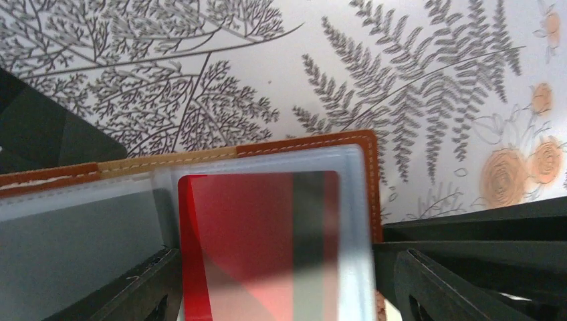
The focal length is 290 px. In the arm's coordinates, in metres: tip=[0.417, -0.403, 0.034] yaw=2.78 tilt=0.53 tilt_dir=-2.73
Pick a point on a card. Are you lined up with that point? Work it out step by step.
Card: pixel (259, 219)
Going straight down, the gripper lands at: (281, 255)
Offset right in the image ≈ -0.008 m
Offset up in the image ≈ 0.014 m
Image right, in the arm's axes = (cos(yaw), sin(yaw)) = (cos(2.78), sin(2.78)) = (-0.935, 0.354)
Image up, in the arm's axes = (-sin(yaw), cos(yaw)) = (-0.354, -0.935)
Move = offset right × image right + offset up × image up = -0.008 × (-0.935, 0.354) + 0.014 × (-0.354, -0.935) = (0.003, -0.016) m
Goal = tip + move = (0.417, -0.403) + (0.003, -0.016) = (0.420, -0.419) m
Length of the move = √(0.003² + (-0.016)²) = 0.016 m
Lined up (within 0.02 m)? 0.016 < 0.02, so yes
